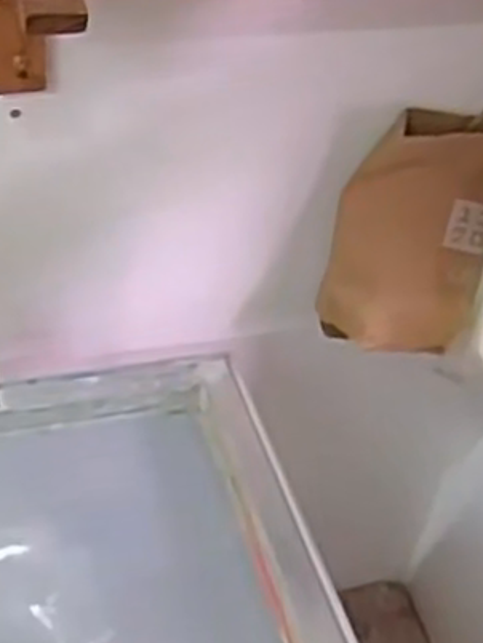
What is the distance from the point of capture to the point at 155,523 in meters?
0.866

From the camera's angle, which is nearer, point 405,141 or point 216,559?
point 216,559

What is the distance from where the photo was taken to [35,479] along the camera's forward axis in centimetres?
88.8

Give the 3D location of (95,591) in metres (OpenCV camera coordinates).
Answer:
(-0.108, 0.197, 0.821)

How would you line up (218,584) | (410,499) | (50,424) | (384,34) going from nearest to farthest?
(218,584) → (50,424) → (384,34) → (410,499)

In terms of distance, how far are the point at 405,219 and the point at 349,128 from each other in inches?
4.47

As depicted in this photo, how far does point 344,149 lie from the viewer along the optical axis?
114.8cm

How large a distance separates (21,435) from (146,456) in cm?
10.5

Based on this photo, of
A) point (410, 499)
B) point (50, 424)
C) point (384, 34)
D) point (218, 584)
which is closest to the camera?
point (218, 584)

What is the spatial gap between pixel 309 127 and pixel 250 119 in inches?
2.43

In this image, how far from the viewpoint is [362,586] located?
1.634 metres

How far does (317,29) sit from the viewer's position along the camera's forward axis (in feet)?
3.515

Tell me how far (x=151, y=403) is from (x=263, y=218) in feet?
0.989

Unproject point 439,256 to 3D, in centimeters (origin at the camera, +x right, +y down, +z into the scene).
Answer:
(20.2, -6.7, 112.9)

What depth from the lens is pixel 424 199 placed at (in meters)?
1.102

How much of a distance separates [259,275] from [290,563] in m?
0.443

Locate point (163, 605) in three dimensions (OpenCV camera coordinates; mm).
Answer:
(-57, 206, 814)

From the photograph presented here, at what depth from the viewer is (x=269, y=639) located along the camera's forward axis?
797 mm

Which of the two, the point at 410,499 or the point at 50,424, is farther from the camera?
the point at 410,499

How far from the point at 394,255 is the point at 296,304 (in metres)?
0.365

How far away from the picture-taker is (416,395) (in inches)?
57.38

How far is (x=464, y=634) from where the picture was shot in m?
1.553

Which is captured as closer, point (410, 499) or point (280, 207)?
point (280, 207)
